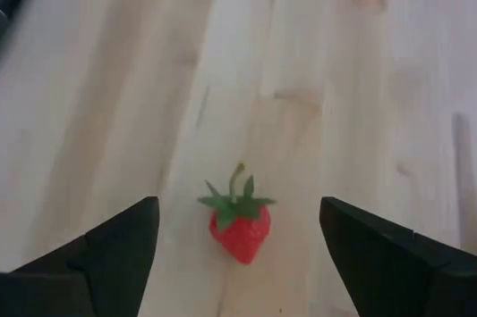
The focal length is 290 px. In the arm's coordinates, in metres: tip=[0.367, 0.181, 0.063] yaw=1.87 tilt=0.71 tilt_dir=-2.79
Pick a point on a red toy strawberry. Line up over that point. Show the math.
Red toy strawberry: at (241, 221)
Spot straight below the gripper: (245, 223)
Error right in the picture ≈ -0.003 m
Error up in the picture ≈ 0.001 m
Picture right, in the arm's axes = (cos(yaw), sin(yaw)) = (cos(1.87), sin(1.87)) = (-0.295, 0.956)
Picture up, in the arm's axes = (-sin(yaw), cos(yaw)) = (-0.956, -0.295)
Move = error right * picture right + error up * picture up = -0.003 * (-0.295, 0.956) + 0.001 * (-0.956, -0.295) = (0.000, -0.003) m
New position = tip + move = (0.367, 0.181) + (0.000, -0.003) = (0.367, 0.178) m
Distance to move = sqrt(0.000^2 + (-0.003)^2) = 0.003 m
Lined up before the move (within 0.02 m)? 0.003 < 0.02, so yes
